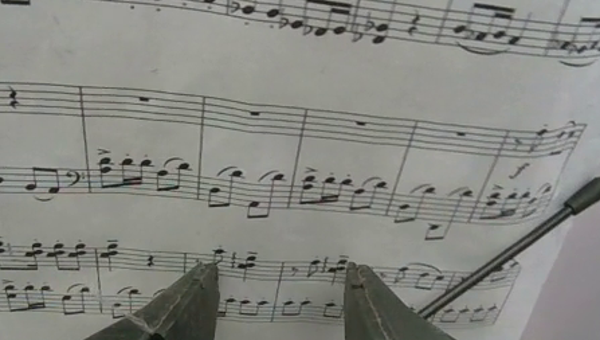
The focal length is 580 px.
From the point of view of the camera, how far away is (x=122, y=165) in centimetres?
13.0

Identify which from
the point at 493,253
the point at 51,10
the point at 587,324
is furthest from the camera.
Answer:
the point at 587,324

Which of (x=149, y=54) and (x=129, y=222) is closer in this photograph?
(x=149, y=54)

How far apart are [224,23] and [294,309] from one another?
8.0cm

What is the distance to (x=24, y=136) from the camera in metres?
0.123

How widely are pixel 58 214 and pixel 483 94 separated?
10.1 cm

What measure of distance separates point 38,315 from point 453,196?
11.0cm

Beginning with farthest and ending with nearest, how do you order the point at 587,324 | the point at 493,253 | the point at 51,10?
the point at 587,324
the point at 493,253
the point at 51,10

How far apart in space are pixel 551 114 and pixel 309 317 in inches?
3.23

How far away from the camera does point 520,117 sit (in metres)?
0.136

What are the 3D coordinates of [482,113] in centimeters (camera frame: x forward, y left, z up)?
(13.4, -4.2, 1.3)

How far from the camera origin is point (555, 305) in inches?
26.39

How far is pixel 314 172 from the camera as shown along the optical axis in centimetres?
13.7

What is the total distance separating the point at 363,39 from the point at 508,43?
3.2 centimetres

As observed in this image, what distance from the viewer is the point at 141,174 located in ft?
0.432

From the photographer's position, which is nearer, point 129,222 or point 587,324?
point 129,222

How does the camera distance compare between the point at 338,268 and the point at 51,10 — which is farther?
the point at 338,268

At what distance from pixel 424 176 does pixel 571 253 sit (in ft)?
1.894

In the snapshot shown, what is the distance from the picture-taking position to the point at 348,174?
0.138 m

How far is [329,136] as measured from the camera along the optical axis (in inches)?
5.21

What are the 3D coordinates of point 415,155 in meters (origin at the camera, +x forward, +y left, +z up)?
(0.137, -0.027, 0.003)

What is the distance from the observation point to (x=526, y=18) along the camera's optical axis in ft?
0.403

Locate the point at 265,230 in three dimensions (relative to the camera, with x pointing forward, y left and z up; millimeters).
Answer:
(143, 9, -15)
